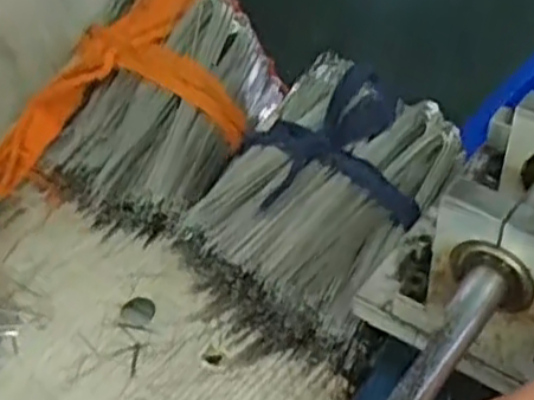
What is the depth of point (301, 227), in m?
0.46
